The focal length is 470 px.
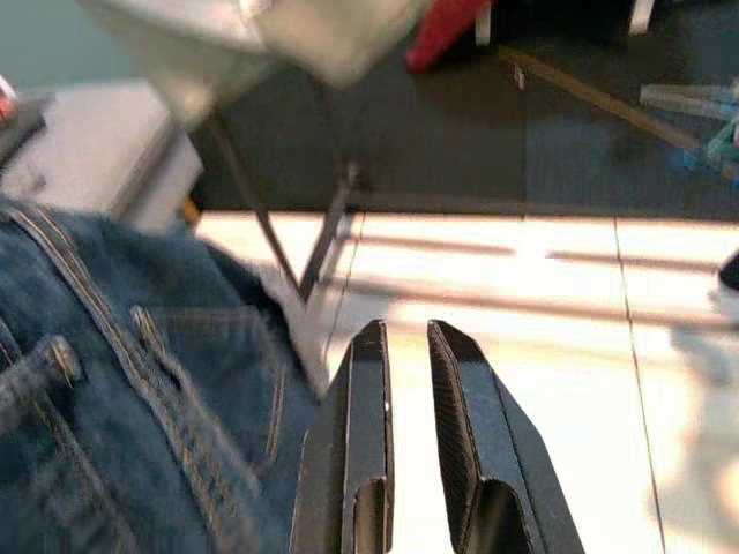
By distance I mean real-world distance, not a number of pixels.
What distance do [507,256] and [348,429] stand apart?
0.941 meters

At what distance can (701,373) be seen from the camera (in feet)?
2.544

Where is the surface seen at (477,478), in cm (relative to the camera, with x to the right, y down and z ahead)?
(1.6, 3.0, 6.9)

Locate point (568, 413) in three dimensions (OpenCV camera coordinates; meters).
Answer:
(0.331, 0.233, 0.769)

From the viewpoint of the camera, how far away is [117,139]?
2.844 feet

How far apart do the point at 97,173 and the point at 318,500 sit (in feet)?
2.938

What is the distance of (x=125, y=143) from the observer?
858mm

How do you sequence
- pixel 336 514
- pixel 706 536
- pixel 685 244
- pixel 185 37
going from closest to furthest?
pixel 336 514
pixel 185 37
pixel 706 536
pixel 685 244

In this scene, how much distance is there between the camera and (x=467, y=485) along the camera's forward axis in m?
0.071

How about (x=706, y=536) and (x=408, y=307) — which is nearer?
(x=706, y=536)

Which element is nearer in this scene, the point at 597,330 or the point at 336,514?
the point at 336,514

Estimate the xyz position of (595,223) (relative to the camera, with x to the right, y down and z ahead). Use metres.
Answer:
(0.473, -0.101, 0.973)

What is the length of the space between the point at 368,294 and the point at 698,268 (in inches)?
24.80

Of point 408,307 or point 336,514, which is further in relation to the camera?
point 408,307

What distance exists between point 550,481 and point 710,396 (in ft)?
2.883

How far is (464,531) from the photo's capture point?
0.238ft

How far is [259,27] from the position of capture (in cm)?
39.3

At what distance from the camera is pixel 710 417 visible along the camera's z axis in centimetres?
73.5

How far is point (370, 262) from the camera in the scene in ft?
3.361

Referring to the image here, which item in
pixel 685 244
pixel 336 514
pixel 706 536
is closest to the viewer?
pixel 336 514

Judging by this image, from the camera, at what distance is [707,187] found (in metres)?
0.976

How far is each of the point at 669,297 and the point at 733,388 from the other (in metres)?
0.178

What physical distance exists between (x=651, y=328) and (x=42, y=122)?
1189mm
